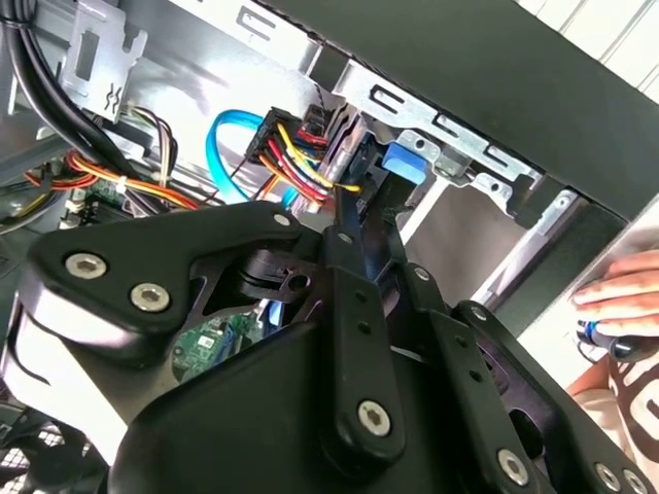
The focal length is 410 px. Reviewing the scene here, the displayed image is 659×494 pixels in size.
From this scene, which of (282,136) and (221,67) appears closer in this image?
(282,136)

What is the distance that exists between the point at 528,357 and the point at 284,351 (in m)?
0.069

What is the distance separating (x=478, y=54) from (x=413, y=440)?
11.2 centimetres

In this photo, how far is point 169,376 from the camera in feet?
0.232

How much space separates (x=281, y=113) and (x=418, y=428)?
0.125 m

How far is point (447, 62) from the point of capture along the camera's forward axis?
125mm

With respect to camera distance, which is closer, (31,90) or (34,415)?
(31,90)

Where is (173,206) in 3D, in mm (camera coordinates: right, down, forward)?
(-103, -25, 269)

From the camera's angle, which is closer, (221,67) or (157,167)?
(221,67)

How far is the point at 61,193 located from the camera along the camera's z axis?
30.5 cm

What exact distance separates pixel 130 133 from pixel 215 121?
0.522 ft

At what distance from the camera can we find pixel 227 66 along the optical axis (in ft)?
0.932

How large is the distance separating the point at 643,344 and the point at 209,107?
1.328 ft

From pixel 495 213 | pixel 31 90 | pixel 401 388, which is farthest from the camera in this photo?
pixel 495 213

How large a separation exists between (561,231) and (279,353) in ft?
0.427

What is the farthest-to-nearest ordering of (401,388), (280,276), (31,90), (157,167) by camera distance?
(157,167)
(31,90)
(280,276)
(401,388)

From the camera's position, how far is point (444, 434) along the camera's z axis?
7.5cm

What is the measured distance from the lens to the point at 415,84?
0.128 m

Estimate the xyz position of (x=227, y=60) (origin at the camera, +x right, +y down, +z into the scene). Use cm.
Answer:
(-7.0, -12.8, 28.2)

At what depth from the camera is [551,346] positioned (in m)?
0.414

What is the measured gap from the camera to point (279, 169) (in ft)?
0.541

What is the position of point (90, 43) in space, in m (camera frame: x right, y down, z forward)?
(-0.132, -0.111, 0.223)

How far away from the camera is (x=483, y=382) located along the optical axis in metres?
0.083
